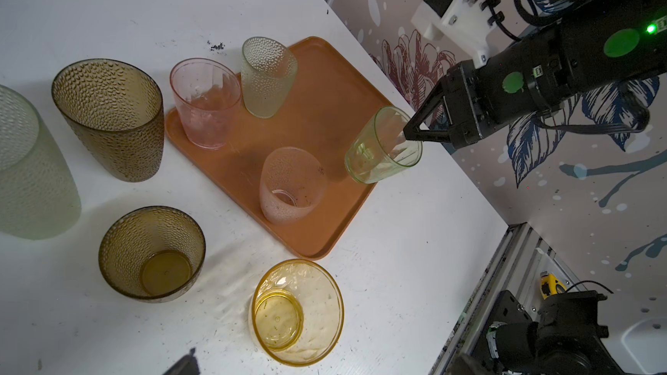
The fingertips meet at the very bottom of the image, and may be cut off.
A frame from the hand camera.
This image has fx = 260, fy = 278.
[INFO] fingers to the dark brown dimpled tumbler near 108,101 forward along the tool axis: 22.6 centimeters
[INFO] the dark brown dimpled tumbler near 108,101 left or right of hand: left
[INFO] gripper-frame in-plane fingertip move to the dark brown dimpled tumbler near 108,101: left 21.6 centimeters, up 6.9 centimeters
